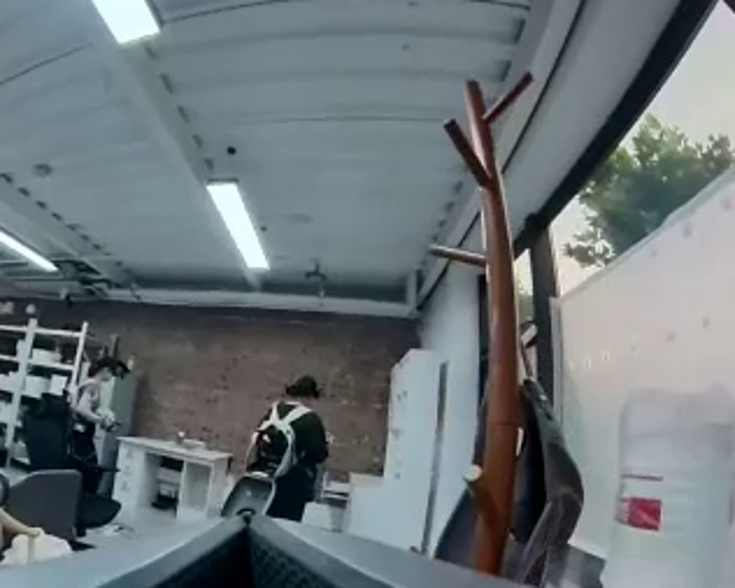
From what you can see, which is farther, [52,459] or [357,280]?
[357,280]

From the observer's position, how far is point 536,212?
2.305 m

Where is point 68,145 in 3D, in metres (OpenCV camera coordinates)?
(-1.978, -1.160, 1.842)

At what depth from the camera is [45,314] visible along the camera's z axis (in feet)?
11.221

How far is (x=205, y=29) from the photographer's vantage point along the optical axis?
1388 mm

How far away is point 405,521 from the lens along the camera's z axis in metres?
2.468

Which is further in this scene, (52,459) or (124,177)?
(124,177)

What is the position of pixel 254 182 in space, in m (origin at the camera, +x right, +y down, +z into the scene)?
(-0.804, -0.860, 2.539)

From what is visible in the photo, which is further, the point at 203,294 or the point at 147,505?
the point at 203,294

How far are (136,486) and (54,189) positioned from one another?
302.5 centimetres

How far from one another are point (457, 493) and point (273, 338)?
2.465 metres

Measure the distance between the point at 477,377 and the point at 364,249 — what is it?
1.560m

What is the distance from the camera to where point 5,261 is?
303.0cm

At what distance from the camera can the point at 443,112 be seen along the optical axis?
1.997 metres

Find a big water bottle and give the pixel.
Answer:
[664, 512]

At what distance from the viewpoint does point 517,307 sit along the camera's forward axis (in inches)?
15.69

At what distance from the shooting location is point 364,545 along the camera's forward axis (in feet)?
0.269

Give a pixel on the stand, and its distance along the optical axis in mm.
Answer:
(496, 349), 384 mm

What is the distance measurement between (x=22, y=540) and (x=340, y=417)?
3197 millimetres
